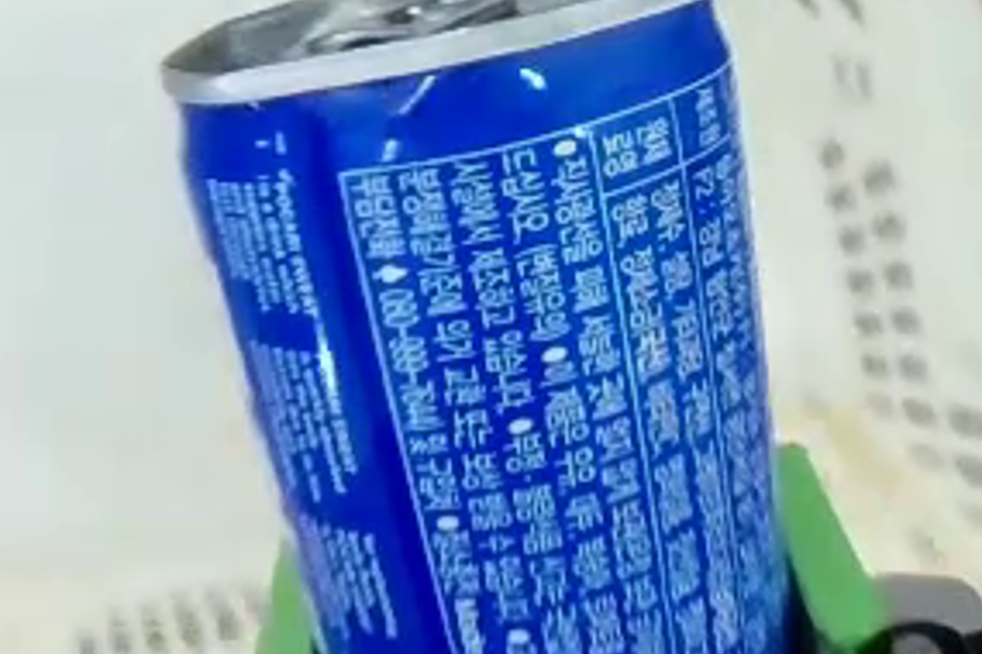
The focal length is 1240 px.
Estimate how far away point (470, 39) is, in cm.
9.5
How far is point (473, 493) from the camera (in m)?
0.101
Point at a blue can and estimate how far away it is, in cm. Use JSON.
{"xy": [466, 180], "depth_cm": 9.6}
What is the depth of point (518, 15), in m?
0.096
